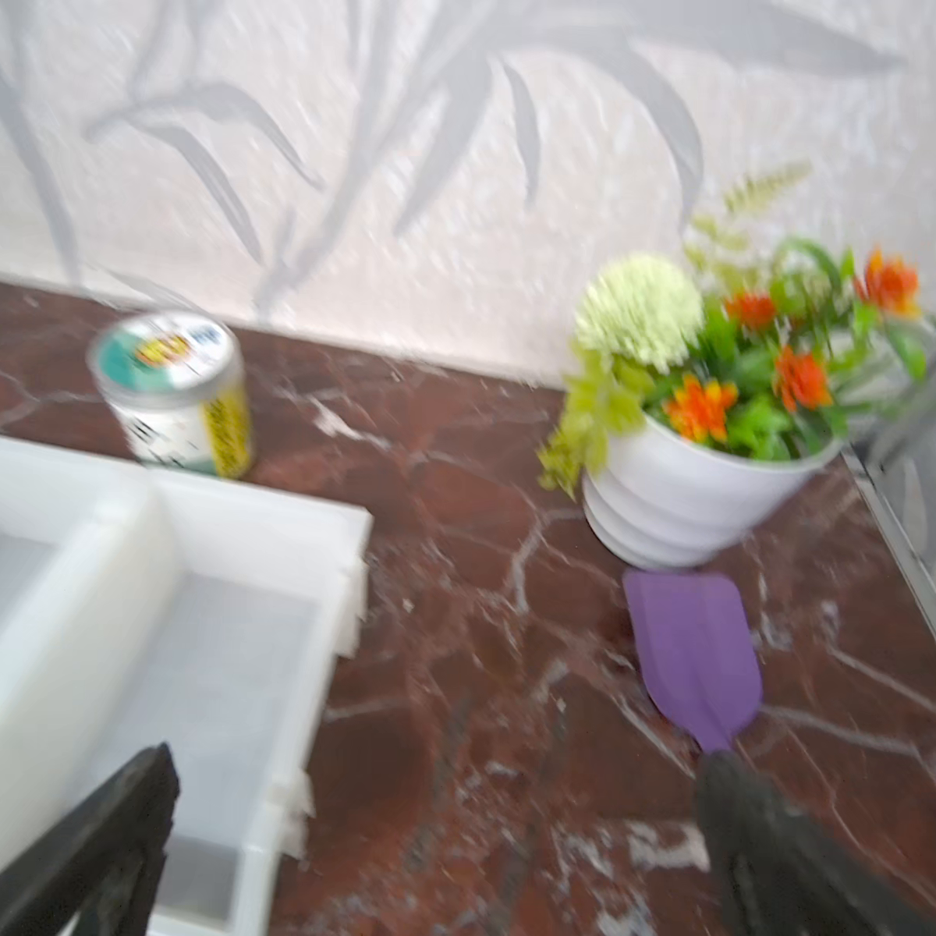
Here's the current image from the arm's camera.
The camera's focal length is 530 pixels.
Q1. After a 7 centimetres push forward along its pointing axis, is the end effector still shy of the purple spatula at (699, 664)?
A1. Yes

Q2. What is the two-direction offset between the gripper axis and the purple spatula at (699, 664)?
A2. To line the gripper up with the purple spatula at (699, 664) in its own frame, it should move 15.2 centimetres right and 14.0 centimetres down.

